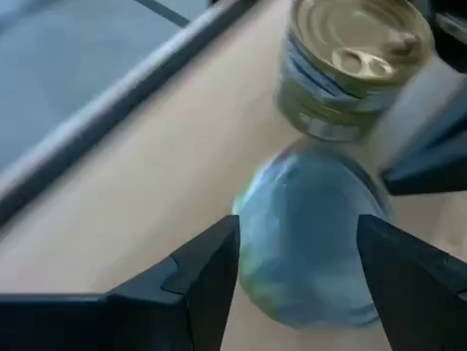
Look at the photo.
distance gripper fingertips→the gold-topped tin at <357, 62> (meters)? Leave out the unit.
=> 0.116
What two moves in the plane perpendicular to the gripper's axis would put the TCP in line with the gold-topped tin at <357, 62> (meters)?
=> 0.037 to the right, then 0.053 up
